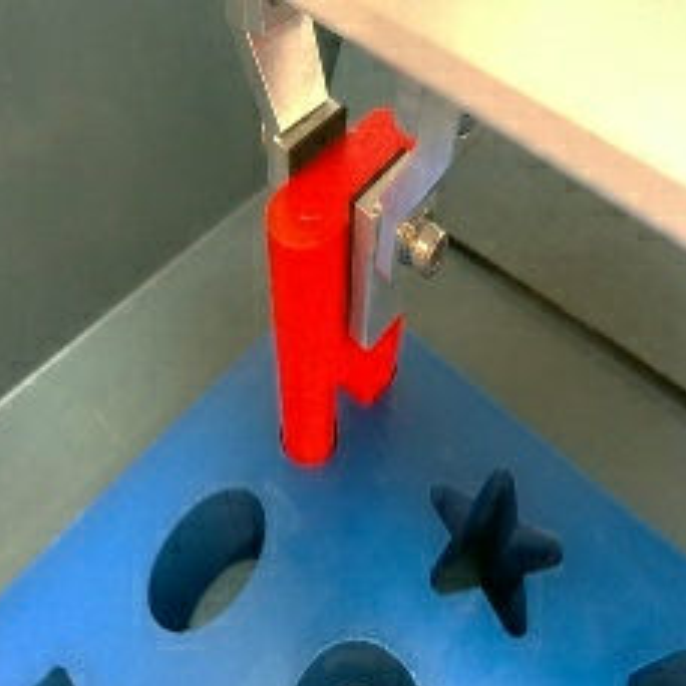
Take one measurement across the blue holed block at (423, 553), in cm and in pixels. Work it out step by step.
True size ≈ 22.1 cm
Endpoints: (43, 553), (681, 553)
Size in the image = 681 - 43 = 638 px
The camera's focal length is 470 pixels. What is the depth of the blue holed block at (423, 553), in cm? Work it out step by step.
Distance from the camera = focal length · true size / size in the image = 470 · 22.1 / 638 = 16.3 cm
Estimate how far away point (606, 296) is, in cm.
25.7
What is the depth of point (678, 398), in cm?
24.5
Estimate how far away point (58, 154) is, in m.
0.253
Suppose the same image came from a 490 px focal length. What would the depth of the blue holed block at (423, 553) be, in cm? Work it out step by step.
Distance from the camera = focal length · true size / size in the image = 490 · 22.1 / 638 = 17.0 cm
